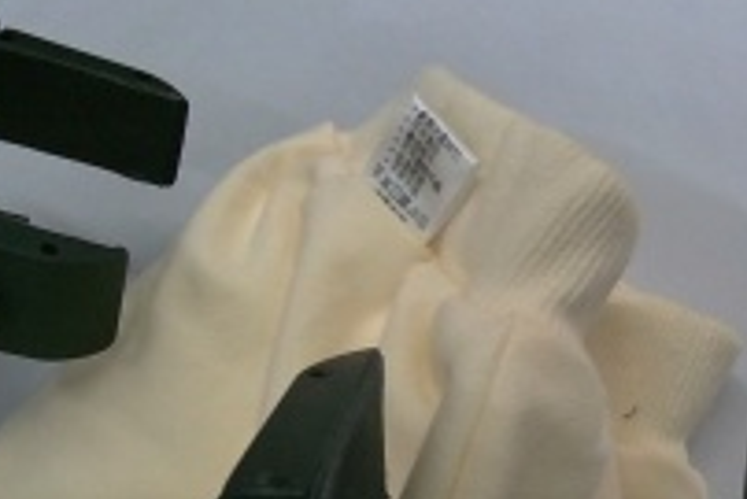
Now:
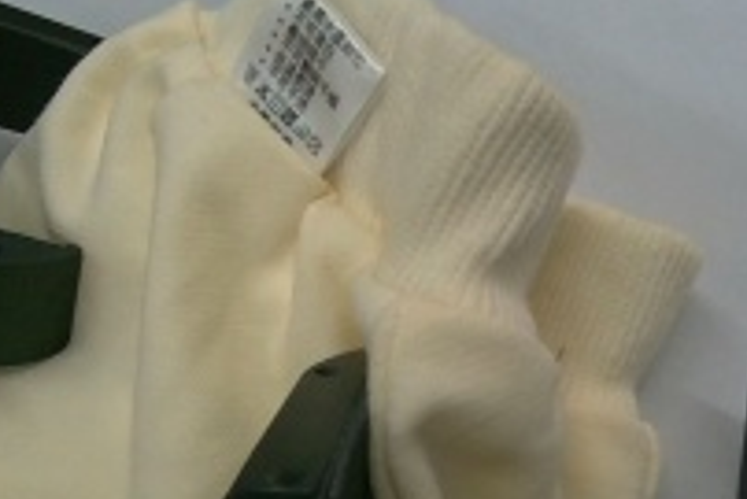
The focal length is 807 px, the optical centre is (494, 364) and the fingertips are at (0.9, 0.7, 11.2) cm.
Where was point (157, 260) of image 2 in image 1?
[291, 307]
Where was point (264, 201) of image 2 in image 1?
[378, 262]
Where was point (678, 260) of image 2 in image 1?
[725, 346]
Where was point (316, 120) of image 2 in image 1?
[424, 202]
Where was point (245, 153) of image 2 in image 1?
[368, 227]
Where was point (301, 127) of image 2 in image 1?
[413, 208]
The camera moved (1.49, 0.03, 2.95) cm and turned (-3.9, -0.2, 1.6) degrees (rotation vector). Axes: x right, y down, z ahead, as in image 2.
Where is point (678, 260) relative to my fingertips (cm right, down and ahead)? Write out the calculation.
In image 1: (725, 346)
Lens distortion: small
Corrected for the turn = (725, 346) rotated by (3.9, 0.2, -1.6) degrees = (728, 284)
Disparity in x = 728 − 678 = 50 px
Pixels from centre = 728 − 494 = 234 px
Depth = (focal length × move right − pixels from centre × move ahead) / disparity = (807 × 1.49 − 234 × 2.95) / 50 = (1202.43 − 690.3) / 50 = 512.13 / 50 = 10.2 cm
Right of the camera = (x − centre x) × depth / focal length = (678 − 494) × 10.2 / 807 = 2.3 cm
Down from the camera = (y − centre y) × depth / focal length = (260 − 364) × 10.2 / 807 = -1.3 cm
Offset = (right, down, depth) − fingertips = (2.3, -1.3, 10.2) − (0.9, 0.7, 11.2) = (1.4, -2.0, -1.0) cm
Between the fingers? no
